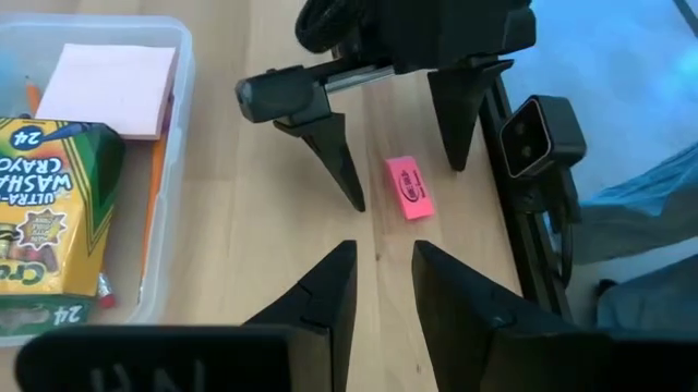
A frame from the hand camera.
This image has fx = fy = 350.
For alignment with the crayon box located at 47,207, is a left correction of the hand required?
Answer:
Yes
Would moving the gripper 0.1m in its pointing direction leave it still before the crayon box located at 47,207?
Answer:
No
